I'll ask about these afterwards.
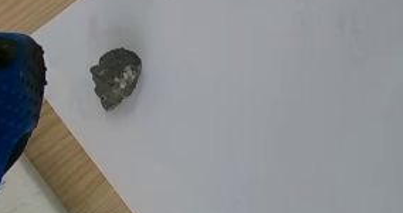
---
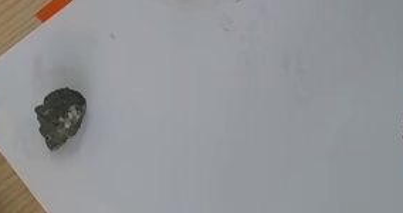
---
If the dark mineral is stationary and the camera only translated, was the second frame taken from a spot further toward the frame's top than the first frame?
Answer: Yes
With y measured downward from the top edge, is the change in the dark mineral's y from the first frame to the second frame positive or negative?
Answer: Positive
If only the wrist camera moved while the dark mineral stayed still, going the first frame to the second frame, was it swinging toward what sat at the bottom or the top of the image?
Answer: The top
